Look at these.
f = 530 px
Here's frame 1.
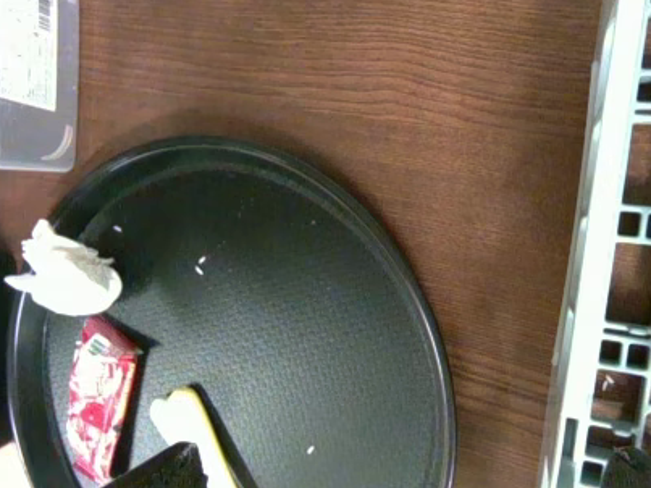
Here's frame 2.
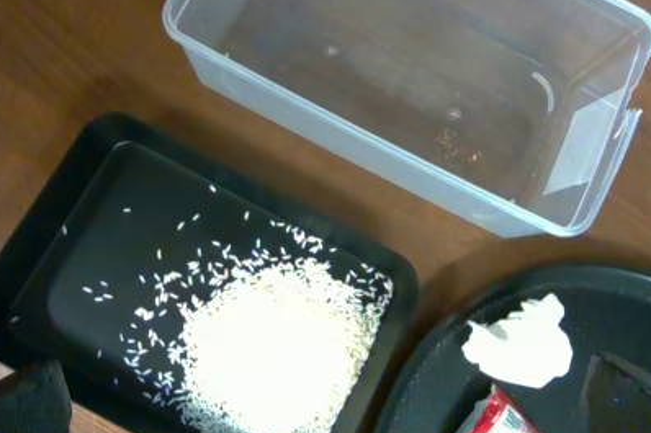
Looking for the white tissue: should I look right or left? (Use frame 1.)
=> left
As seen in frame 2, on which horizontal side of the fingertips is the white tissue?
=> right
